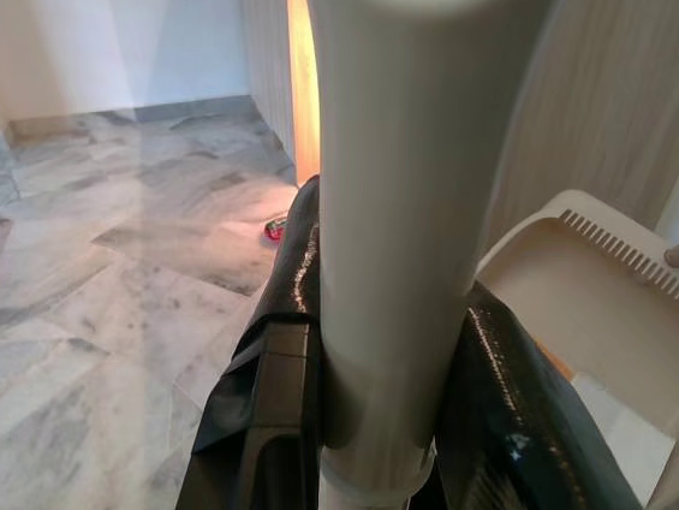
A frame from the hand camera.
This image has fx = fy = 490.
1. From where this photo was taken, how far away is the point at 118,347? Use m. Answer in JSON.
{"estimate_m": 1.132}
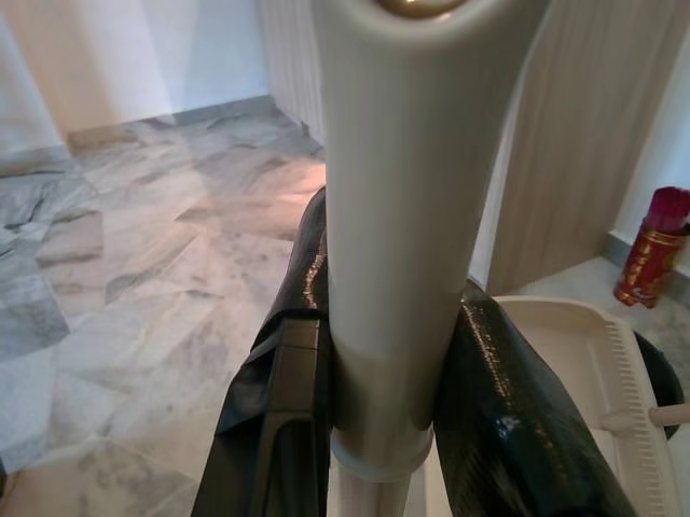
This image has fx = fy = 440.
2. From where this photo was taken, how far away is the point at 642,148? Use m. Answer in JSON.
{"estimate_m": 1.115}
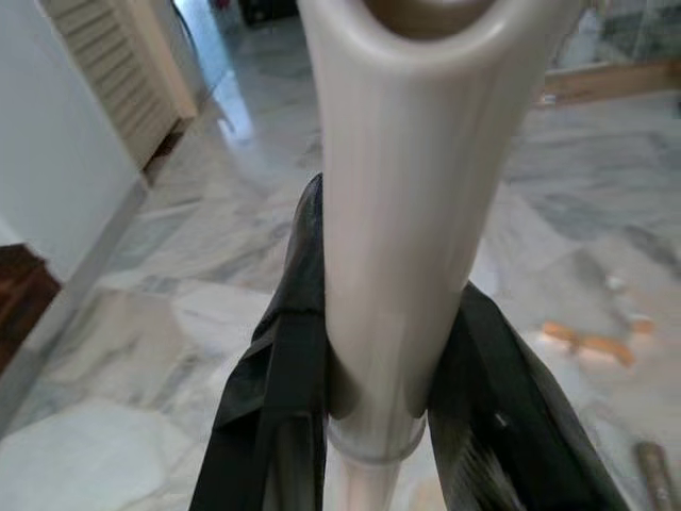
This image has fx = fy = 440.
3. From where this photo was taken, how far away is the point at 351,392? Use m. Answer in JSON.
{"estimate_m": 0.076}
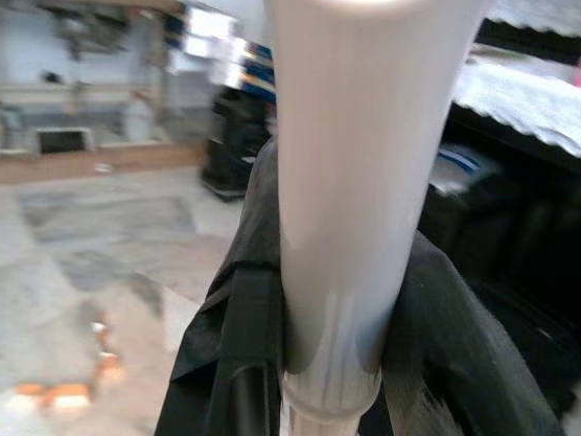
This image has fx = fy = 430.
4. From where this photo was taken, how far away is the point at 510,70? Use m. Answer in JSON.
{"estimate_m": 0.949}
